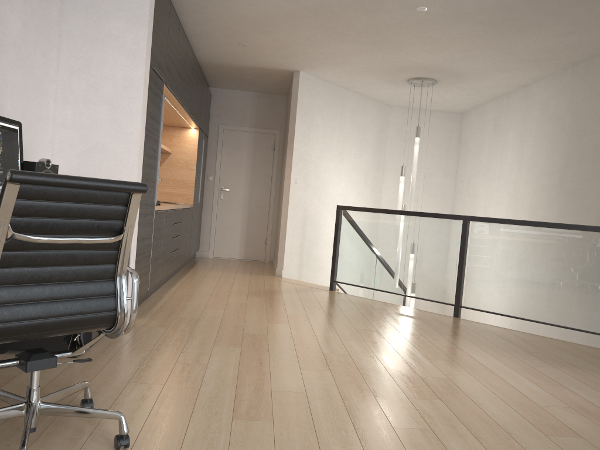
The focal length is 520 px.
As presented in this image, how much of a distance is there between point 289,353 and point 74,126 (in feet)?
7.17

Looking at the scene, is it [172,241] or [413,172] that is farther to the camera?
[413,172]

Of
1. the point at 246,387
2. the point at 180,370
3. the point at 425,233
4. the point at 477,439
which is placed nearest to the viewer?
the point at 477,439

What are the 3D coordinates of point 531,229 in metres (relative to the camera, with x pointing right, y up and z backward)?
(2.08, -0.04, -4.68)

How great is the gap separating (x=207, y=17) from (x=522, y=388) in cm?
420

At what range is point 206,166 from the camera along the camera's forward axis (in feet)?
27.1

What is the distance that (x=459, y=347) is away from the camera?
3.92m

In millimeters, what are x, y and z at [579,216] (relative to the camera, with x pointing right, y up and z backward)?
(2808, 85, -5227)

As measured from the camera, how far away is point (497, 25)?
15.1 feet

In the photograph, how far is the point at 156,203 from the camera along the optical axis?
182 inches

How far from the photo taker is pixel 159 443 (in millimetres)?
2004

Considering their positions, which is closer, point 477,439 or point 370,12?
point 477,439

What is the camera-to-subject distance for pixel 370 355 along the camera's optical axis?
3.48m

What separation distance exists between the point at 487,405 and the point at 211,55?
517cm

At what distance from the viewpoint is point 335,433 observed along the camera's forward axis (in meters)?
2.23

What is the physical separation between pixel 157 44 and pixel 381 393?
10.0 ft

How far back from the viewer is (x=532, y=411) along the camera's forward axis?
2.69m

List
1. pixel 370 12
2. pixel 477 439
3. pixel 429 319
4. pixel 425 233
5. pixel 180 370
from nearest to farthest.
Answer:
1. pixel 477 439
2. pixel 180 370
3. pixel 370 12
4. pixel 429 319
5. pixel 425 233

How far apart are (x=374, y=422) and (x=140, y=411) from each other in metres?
1.05

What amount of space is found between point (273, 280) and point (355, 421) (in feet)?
13.7

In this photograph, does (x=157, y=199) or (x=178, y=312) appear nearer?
(x=178, y=312)

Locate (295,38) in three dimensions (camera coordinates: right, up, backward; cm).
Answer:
(-5, 196, -544)

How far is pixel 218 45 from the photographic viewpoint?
5.95 metres
